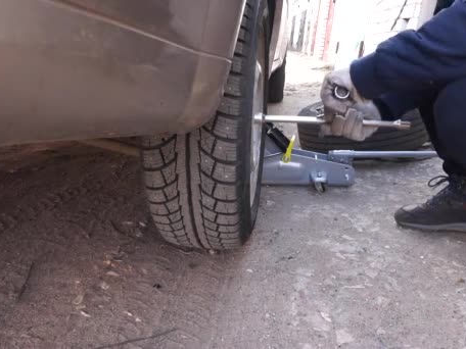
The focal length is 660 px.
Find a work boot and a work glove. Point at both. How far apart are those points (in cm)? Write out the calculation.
Work boot: pixel (458, 209), depth: about 169.5 cm
Work glove: pixel (345, 108), depth: about 152.5 cm
Offset across the image: about 39.2 cm
Depth offset = 169.5 - 152.5 = 17.0 cm
Straight-line distance = sqrt(offset across the image^2 + depth offset^2) = sqrt(39.2^2 + 17.0^2) = 42.7 cm
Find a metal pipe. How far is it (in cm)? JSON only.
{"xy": [321, 120], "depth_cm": 162.3}
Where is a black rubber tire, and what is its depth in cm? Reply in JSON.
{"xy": [367, 144], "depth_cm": 210.8}
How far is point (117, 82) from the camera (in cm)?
101.7
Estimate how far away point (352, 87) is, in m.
1.48
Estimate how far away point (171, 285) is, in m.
1.42
